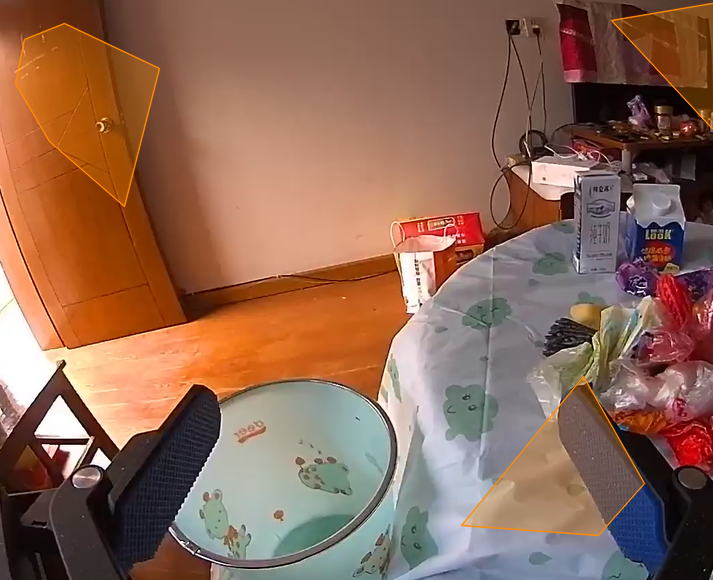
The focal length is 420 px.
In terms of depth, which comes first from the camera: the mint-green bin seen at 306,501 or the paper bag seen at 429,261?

the mint-green bin

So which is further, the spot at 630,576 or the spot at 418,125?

the spot at 418,125

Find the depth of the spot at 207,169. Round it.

about 6 ft

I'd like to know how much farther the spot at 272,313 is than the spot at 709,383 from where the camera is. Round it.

about 5 ft

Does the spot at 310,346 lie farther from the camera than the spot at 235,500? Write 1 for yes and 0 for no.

1

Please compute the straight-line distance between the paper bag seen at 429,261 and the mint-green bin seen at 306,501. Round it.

about 4 ft

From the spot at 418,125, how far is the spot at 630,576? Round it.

about 6 ft

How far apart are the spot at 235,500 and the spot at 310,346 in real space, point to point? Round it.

about 4 ft

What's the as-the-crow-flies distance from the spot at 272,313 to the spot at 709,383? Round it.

about 6 ft

